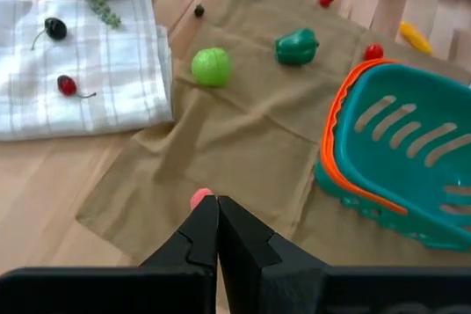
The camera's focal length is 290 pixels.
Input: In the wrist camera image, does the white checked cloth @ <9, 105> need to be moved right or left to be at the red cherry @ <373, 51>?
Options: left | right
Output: right
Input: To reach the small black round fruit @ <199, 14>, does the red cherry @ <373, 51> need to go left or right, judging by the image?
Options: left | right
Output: left
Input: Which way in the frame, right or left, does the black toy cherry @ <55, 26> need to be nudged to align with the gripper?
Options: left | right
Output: right
